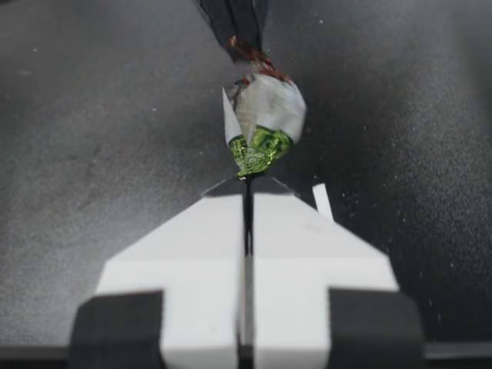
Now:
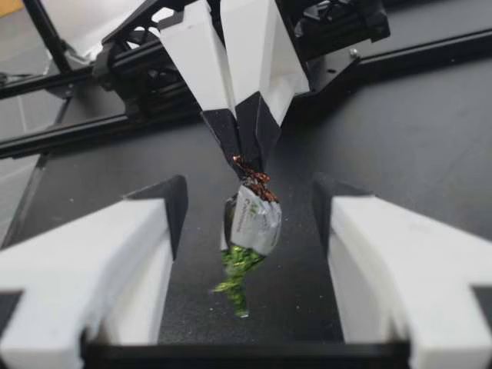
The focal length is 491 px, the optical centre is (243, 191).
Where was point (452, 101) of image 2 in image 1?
out of view
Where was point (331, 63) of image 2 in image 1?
out of view
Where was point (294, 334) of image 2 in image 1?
[286, 171]
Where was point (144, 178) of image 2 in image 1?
[108, 15]
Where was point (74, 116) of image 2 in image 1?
out of view
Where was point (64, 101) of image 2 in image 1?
out of view
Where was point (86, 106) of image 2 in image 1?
out of view
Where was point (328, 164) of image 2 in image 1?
out of view
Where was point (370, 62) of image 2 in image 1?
out of view
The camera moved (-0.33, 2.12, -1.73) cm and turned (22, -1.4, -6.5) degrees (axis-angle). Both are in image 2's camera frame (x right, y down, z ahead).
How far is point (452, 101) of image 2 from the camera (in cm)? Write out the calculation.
Match in image 1: out of view, so can't triangulate
Depth ~ 52.1 cm
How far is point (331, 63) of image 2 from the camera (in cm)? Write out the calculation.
Match in image 1: out of view, so can't triangulate
Depth ~ 59.6 cm
